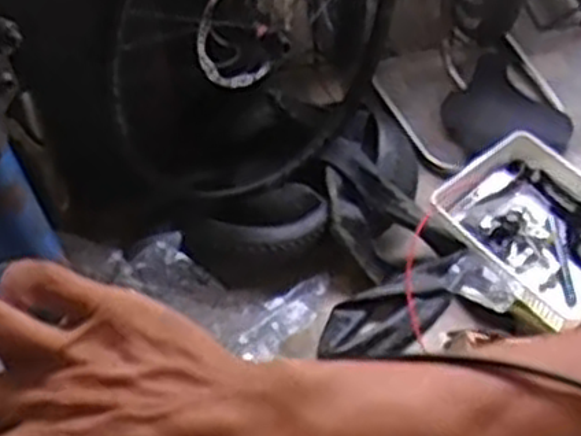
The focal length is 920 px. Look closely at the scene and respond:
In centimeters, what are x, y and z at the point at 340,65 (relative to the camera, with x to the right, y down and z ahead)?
(10.0, -30.8, 187.0)

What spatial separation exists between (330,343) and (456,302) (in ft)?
0.74

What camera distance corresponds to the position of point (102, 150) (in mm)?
1370

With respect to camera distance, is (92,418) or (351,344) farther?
(351,344)

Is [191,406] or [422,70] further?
[422,70]

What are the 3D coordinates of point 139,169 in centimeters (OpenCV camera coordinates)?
(-22.8, -7.3, 137.9)

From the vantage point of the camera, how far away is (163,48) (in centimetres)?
140.2

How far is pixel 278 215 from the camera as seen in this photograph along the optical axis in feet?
5.08

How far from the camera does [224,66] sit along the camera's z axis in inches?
58.43

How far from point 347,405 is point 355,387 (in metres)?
0.01

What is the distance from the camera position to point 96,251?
4.922 feet

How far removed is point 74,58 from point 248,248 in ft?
1.39

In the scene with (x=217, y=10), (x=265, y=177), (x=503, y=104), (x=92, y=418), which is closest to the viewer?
(x=92, y=418)

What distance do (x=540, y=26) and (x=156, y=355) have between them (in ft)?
5.97

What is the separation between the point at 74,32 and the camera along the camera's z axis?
48.45 inches

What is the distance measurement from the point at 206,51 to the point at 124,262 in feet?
1.17

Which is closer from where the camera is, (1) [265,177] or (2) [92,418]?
(2) [92,418]

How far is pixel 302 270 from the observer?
5.119 ft

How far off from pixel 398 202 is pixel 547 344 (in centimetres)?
122.7

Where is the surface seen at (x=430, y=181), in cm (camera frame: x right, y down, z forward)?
(25.8, -6.7, 172.0)

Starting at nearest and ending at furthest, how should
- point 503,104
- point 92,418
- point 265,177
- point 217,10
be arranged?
point 92,418 → point 217,10 → point 265,177 → point 503,104

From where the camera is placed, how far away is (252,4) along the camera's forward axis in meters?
1.47

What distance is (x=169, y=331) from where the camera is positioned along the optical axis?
0.36 meters
